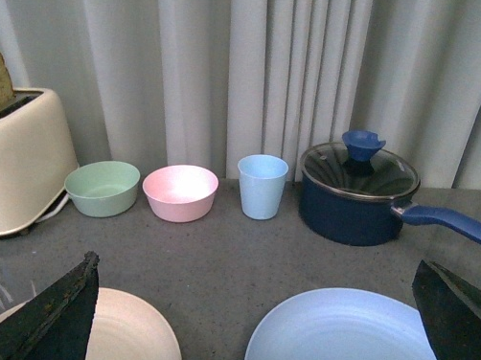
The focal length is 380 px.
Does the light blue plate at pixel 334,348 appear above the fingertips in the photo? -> No.
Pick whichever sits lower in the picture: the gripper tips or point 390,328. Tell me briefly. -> In the picture, point 390,328 appears lower than the gripper tips.
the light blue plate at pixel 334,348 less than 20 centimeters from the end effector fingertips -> no
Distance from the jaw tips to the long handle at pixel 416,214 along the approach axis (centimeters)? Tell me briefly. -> Still 32.0 centimeters.
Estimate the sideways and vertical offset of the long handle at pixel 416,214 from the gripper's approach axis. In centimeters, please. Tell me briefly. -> Move 23.5 centimeters right and 20.1 centimeters down.
